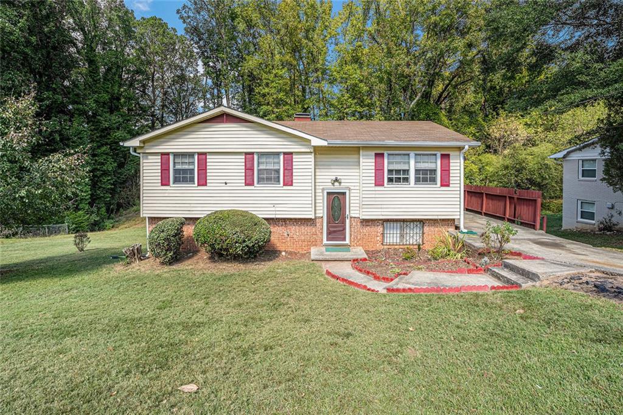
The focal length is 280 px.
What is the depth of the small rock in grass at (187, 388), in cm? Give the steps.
Edges: (178, 389), (197, 386)
Real size ≈ 22.2 cm
Apparent size = √((197 - 178)² + (389 - 386)²) = 19 px
Depth = focal length · real size / apparent size = 280 · 22.2 / 19 = 327.2 cm
